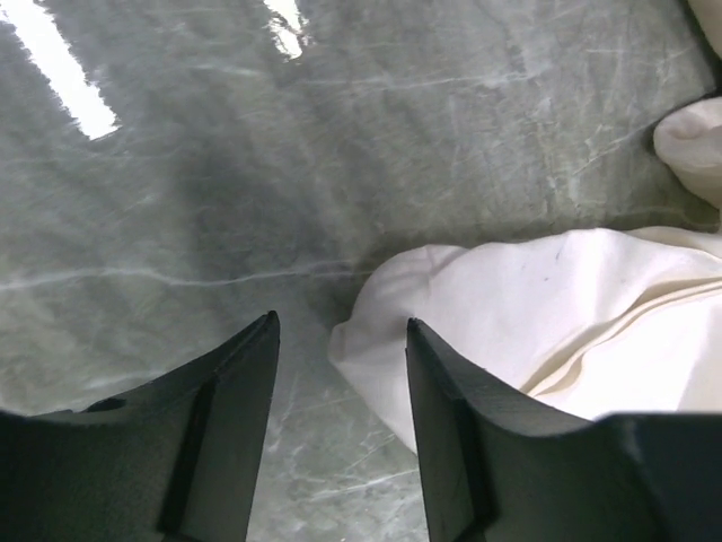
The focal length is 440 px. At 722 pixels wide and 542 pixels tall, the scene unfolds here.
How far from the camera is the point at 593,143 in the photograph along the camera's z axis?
17.9cm

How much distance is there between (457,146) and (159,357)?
135mm

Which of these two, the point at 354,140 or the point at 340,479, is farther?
the point at 340,479

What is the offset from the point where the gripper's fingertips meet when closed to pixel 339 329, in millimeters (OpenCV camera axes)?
(-2, 3, 17)

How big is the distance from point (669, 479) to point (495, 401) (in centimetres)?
5.0

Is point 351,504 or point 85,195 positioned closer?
point 85,195

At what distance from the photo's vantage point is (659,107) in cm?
18.1

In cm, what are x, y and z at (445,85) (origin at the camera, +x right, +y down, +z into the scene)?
(2.9, -6.4, 14.9)

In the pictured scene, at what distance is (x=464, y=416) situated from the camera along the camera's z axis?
0.236 feet

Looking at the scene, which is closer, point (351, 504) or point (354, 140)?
point (354, 140)

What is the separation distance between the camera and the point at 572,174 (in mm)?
183

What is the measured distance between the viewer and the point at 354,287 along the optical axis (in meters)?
0.176

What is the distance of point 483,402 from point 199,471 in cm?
5.2

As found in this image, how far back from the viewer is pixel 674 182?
0.665 feet

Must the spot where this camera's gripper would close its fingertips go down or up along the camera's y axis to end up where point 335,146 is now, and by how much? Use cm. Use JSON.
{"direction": "up", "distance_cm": 6.0}

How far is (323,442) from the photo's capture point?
8.31 inches

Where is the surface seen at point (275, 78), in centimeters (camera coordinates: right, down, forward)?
(-2.5, -5.9, 13.3)

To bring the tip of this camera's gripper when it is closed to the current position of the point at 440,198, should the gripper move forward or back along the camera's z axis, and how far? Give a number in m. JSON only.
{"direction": "forward", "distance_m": 0.020}

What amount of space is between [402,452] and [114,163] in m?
0.189

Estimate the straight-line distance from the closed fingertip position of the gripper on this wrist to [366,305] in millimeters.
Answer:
13

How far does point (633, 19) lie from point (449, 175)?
8.7 cm

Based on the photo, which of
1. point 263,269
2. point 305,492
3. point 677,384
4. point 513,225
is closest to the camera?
point 263,269

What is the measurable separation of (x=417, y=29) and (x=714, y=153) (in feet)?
0.404

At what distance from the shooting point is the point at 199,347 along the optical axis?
167 mm

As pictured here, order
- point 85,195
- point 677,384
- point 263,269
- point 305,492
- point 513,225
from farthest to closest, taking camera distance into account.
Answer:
1. point 677,384
2. point 305,492
3. point 513,225
4. point 263,269
5. point 85,195

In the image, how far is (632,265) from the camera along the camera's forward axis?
178mm

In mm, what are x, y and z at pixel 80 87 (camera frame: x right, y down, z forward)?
(-76, -51, 119)
